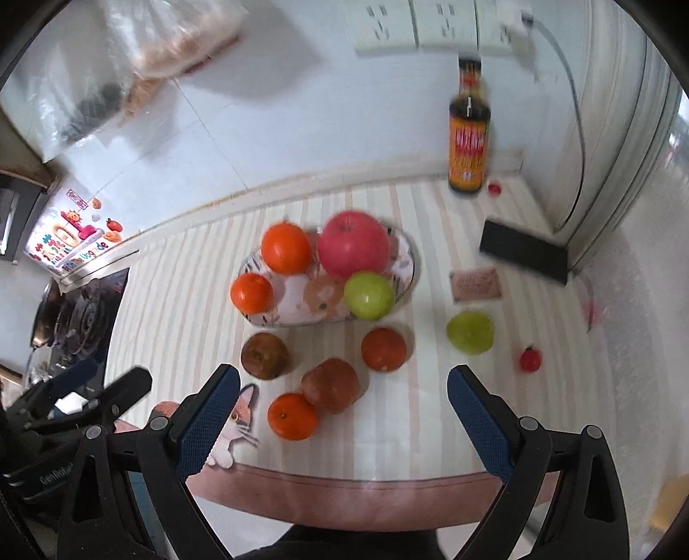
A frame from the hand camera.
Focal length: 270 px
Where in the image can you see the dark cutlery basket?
Not visible.
what depth is the surface at [120, 355] at
No need to be exact.
44 cm.
